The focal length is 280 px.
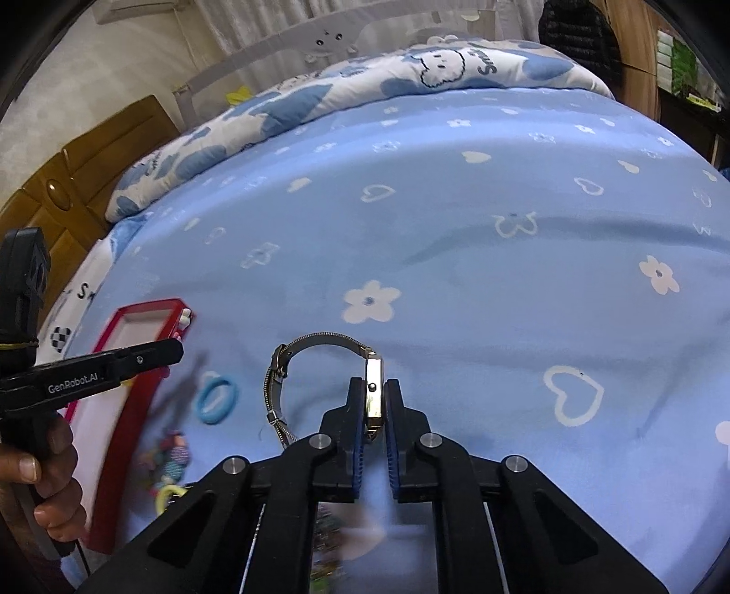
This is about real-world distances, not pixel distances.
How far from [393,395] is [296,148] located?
0.57 m

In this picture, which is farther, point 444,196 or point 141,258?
point 141,258

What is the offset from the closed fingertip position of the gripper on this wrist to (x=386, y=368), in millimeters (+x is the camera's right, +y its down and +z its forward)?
(8, -5, 31)

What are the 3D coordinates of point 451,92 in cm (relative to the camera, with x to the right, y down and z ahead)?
(21.6, -59.1, 56.1)

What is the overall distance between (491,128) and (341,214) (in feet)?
0.97

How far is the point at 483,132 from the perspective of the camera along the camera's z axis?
335mm

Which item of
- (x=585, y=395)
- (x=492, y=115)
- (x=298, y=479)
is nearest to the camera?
(x=298, y=479)

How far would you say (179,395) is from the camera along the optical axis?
0.19 metres

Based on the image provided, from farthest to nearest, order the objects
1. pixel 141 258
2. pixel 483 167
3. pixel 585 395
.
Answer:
1. pixel 141 258
2. pixel 483 167
3. pixel 585 395

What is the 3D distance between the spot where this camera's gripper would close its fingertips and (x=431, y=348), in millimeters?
48

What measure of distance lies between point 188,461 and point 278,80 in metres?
1.57

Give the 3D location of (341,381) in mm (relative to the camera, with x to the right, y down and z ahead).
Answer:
(-18, 41, 163)

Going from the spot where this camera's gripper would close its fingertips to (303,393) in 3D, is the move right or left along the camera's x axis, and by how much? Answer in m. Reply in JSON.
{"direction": "left", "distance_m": 0.042}

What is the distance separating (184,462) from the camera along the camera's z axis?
147 mm

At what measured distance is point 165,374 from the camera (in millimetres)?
205

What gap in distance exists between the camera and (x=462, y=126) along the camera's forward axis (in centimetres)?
36.6

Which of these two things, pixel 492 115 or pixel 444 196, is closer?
pixel 444 196

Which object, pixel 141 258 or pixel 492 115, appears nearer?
pixel 492 115

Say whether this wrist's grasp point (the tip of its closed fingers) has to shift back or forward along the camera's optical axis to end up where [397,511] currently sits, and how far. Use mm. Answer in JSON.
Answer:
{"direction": "back", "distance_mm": 22}

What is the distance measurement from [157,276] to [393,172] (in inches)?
15.23

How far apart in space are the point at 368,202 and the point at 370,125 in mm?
328

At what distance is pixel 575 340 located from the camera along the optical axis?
13.2cm

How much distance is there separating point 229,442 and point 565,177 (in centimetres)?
39.4

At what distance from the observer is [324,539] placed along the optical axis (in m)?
0.10

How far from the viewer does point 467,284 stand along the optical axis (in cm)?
18.0

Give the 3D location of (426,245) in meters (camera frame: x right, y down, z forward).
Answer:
(0.044, -0.053, 0.214)

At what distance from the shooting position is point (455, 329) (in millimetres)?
162
